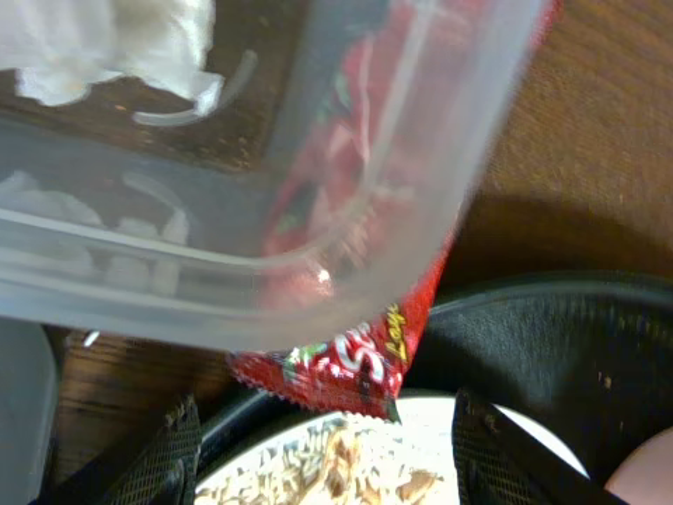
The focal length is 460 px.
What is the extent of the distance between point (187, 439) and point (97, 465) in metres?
0.024

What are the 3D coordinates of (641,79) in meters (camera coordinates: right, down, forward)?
(0.114, -0.065, 0.171)

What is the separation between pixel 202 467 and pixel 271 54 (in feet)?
0.424

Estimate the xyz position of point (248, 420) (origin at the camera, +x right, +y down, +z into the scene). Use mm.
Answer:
(-27, 52, 141)

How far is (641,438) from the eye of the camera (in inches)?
7.95

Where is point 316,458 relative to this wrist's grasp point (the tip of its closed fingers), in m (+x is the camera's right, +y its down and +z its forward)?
(-0.004, 0.036, 0.059)

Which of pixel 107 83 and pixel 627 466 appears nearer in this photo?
pixel 107 83

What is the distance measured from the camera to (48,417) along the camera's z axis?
0.141 meters

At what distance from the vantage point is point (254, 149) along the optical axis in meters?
0.140

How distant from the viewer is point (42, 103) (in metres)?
0.122

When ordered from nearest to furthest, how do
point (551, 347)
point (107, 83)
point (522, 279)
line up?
point (107, 83) < point (522, 279) < point (551, 347)

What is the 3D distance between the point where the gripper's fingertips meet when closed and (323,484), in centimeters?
7.4

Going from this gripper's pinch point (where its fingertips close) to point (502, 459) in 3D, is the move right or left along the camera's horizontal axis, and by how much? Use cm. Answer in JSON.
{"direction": "right", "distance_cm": 2.8}

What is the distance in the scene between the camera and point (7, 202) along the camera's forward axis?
0.406ft

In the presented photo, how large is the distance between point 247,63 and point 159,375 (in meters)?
0.102

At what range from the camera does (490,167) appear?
0.163 metres

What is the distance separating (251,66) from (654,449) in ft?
0.716

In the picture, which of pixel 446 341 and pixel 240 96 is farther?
pixel 446 341

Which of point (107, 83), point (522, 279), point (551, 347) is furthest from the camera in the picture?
point (551, 347)

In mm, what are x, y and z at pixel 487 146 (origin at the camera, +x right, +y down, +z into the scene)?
(53, -37, 160)

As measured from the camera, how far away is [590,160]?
17.3cm

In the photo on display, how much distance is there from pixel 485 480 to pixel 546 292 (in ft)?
0.305

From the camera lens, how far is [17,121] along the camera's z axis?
12.3 cm

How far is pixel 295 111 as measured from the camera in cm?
14.0

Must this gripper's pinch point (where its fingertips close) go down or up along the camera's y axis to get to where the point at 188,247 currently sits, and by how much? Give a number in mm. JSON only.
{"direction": "up", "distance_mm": 36}

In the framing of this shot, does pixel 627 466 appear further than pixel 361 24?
Yes

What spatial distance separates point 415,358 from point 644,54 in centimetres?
14.1
